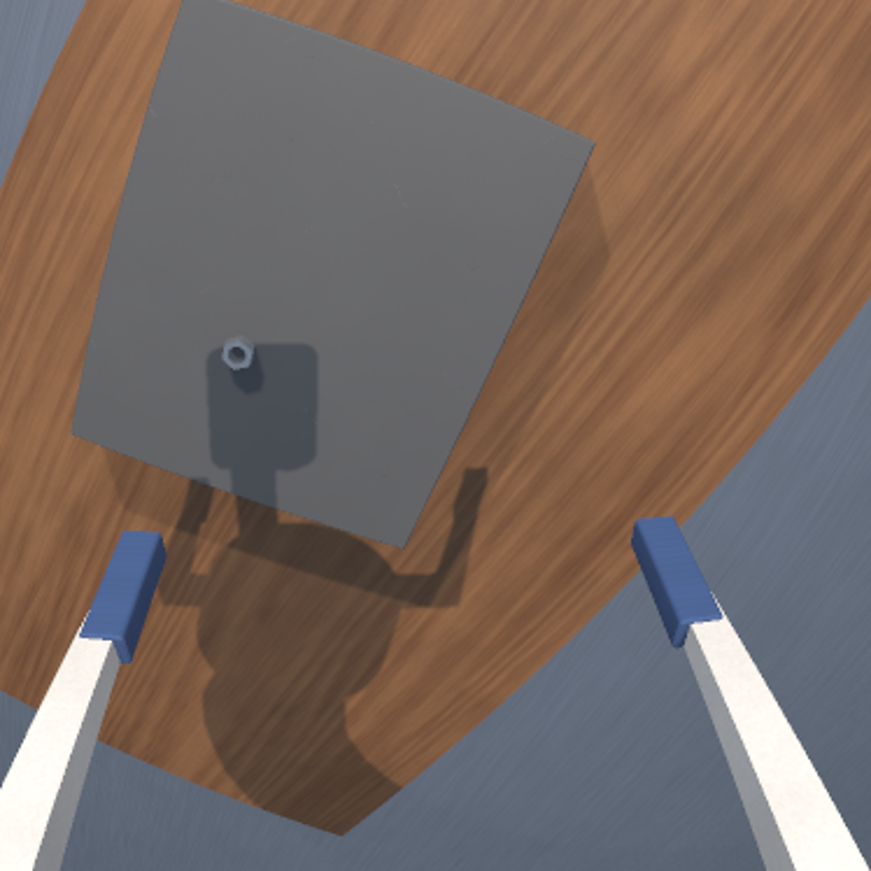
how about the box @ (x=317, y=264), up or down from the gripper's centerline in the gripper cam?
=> up
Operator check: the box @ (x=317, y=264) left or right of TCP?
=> left
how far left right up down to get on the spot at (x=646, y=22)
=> 3.4 inches right, 3.8 inches up
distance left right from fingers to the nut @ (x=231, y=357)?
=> 2.1 inches left
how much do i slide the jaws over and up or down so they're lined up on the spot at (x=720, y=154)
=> 4.6 inches right, 2.1 inches up
